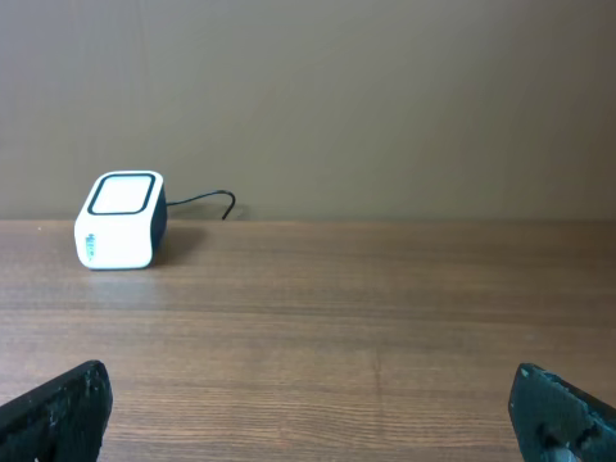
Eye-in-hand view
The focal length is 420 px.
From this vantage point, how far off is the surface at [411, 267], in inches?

19.7 in from the camera.

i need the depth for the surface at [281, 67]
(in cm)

Close to 55.1 cm.

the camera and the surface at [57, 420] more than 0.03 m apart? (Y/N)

Y.

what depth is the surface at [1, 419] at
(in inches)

It's roughly 2.6 in from the lens.

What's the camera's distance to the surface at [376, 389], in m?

The camera is 0.331 m from the surface at [376, 389].

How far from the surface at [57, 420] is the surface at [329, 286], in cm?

Roughly 39.5 cm in a straight line.

